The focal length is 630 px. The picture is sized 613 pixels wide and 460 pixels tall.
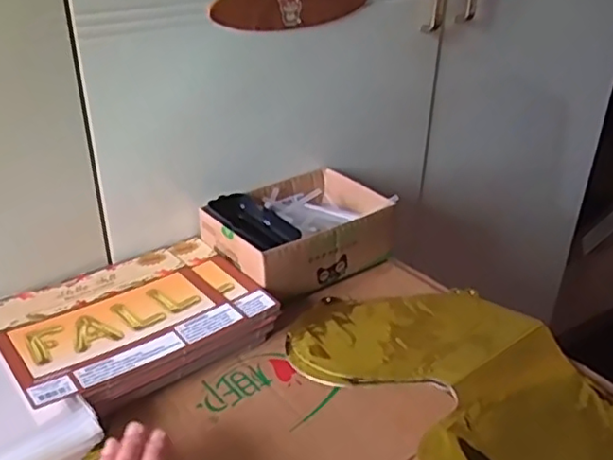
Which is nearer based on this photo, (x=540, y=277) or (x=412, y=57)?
(x=412, y=57)

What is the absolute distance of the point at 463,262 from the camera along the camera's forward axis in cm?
128.3

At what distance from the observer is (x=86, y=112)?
58.7cm

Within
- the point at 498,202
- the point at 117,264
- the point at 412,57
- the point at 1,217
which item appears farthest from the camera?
the point at 498,202

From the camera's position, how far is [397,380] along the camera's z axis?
22.02 inches

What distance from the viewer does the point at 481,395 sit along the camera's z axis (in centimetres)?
54.3

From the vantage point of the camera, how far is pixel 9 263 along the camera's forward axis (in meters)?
0.61

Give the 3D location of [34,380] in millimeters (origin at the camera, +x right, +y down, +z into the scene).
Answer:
(-219, 121, 503)

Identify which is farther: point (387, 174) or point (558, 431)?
point (387, 174)

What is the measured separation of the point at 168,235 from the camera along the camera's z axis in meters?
0.71

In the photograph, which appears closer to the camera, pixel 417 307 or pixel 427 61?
pixel 417 307

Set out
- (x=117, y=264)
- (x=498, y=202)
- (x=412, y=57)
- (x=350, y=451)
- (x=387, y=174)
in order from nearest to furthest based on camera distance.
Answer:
(x=350, y=451) < (x=117, y=264) < (x=412, y=57) < (x=387, y=174) < (x=498, y=202)

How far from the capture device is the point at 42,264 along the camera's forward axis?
0.63 meters

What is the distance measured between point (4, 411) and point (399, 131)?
614 mm

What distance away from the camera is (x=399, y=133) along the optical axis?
0.89 metres

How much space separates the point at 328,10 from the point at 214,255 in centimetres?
29.7

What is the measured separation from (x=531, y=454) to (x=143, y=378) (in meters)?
0.32

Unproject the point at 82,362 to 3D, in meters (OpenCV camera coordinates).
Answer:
(-0.187, 0.111, 0.524)

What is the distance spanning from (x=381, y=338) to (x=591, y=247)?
1448 millimetres

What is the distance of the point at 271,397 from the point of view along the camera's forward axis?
542 mm

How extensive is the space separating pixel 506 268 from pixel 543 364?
79.5 centimetres

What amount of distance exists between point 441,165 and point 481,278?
285 millimetres

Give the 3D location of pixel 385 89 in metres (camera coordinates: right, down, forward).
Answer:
(0.107, -0.190, 0.850)
